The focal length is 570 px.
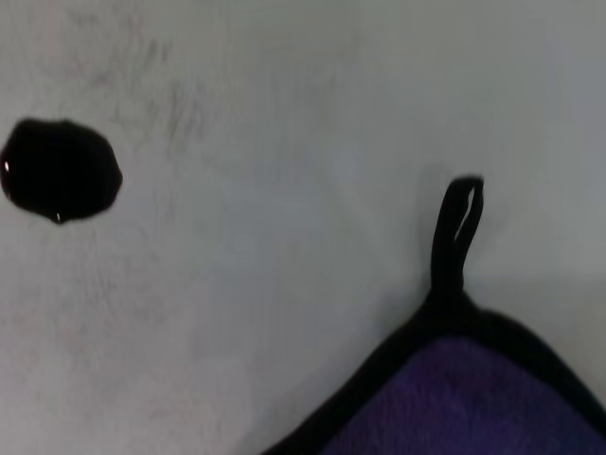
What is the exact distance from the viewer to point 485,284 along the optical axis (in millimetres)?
226

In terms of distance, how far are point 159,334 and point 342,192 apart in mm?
87

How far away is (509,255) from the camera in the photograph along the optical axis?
231 millimetres

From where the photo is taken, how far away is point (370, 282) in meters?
0.219

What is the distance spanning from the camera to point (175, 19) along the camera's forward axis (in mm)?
234

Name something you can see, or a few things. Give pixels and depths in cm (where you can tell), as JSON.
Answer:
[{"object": "rag", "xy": [473, 398]}, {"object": "stain", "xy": [61, 182], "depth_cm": 20.9}]

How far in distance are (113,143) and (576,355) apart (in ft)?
0.641

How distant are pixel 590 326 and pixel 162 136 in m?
0.184

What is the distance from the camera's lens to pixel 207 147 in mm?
222

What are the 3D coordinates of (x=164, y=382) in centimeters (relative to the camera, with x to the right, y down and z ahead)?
(-5.0, 5.2, 19.7)

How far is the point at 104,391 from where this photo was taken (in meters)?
0.193

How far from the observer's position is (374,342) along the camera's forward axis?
213mm

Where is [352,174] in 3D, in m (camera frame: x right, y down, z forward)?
(0.017, -0.022, 0.229)

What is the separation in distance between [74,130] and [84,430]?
10.7 cm

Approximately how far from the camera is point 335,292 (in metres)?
0.215
